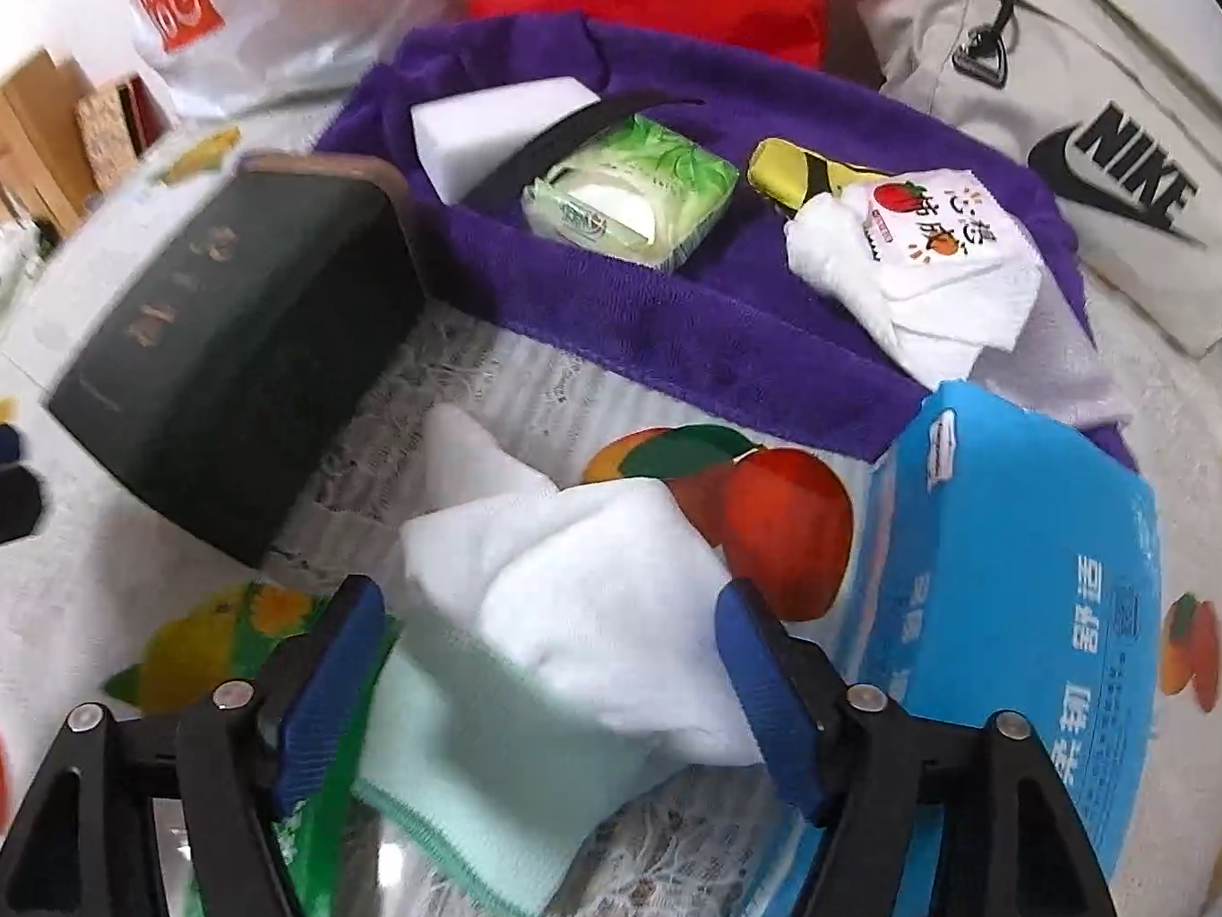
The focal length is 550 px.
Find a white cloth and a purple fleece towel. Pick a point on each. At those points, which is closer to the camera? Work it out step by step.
White cloth: at (595, 585), depth ≈ 11.4 cm
Purple fleece towel: at (729, 334), depth ≈ 14.4 cm
Comparison: 11.4 < 14.4
Closer: white cloth
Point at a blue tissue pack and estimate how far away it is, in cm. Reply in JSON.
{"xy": [1003, 582], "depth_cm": 8.0}
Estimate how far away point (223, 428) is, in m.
0.122
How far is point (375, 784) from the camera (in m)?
0.115
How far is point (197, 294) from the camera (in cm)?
12.7
